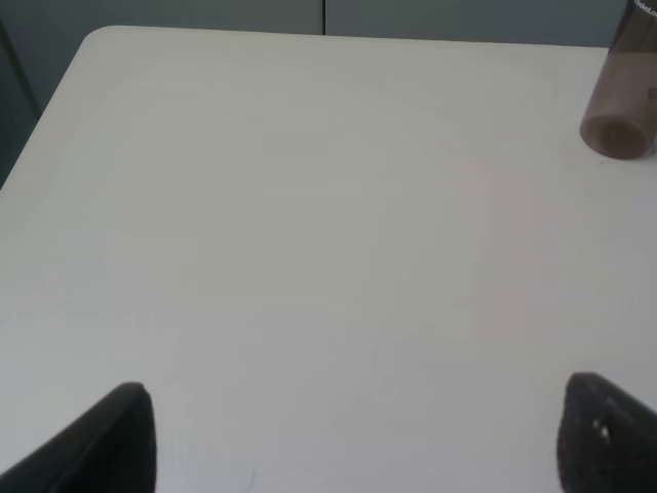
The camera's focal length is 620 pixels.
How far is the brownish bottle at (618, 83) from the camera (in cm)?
51.1
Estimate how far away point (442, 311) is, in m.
0.430
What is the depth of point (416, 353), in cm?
40.8
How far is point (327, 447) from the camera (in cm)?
36.6
